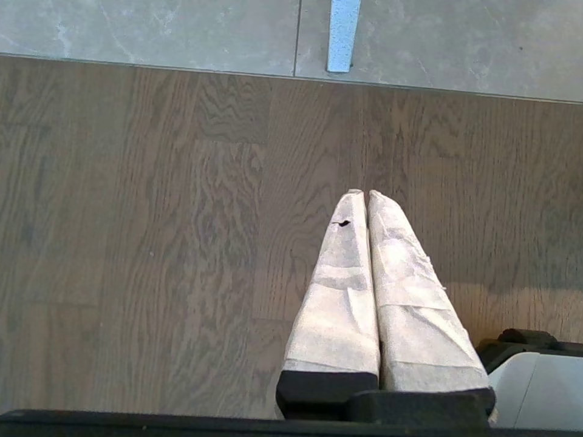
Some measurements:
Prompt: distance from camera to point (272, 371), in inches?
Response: In this image, the depth of point (272, 371) is roughly 26.2 inches.

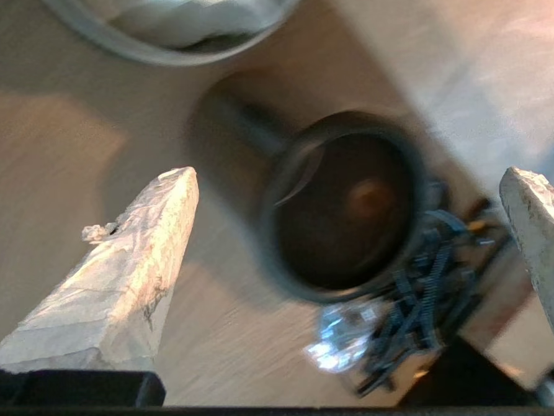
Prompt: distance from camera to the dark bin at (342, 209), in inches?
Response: In this image, the depth of the dark bin at (342, 209) is roughly 17.0 inches.

